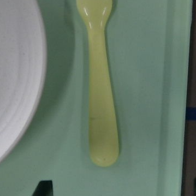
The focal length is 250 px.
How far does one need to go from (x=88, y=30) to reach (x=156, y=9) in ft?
0.179

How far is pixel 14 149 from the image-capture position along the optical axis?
0.198m

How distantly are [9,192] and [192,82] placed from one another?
0.165 metres

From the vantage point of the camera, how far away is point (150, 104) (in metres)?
0.192

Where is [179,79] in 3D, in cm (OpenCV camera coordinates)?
(6.2, -1.4, 19.1)

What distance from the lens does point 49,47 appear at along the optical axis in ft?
0.638

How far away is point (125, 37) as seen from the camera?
7.58 inches

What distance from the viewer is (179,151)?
0.612ft

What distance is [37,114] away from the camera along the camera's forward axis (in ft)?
0.645

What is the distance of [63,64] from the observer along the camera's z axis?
19.5cm

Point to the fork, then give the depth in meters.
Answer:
(100, 73), 0.190 meters

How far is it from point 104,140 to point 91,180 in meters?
0.033

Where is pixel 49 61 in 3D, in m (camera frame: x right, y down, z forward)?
(-0.037, -0.028, 0.195)

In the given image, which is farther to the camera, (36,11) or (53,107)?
(53,107)

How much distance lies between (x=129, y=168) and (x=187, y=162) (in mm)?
44

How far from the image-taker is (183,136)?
188 mm
